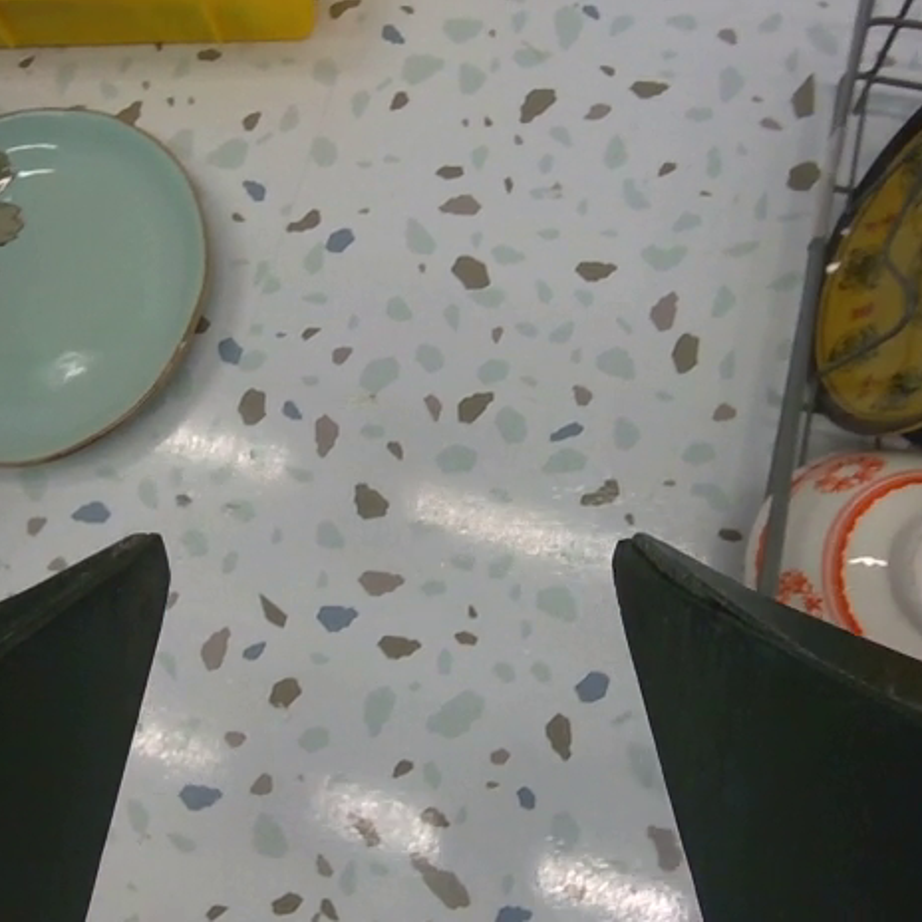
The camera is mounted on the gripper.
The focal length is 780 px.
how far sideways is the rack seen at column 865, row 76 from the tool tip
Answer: 9.2 inches to the right.
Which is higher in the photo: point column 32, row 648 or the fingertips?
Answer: The fingertips.
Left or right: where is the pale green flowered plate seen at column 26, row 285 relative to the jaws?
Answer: Left.
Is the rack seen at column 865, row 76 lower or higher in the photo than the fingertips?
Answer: Higher.
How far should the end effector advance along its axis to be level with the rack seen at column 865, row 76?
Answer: About 12.0 inches.
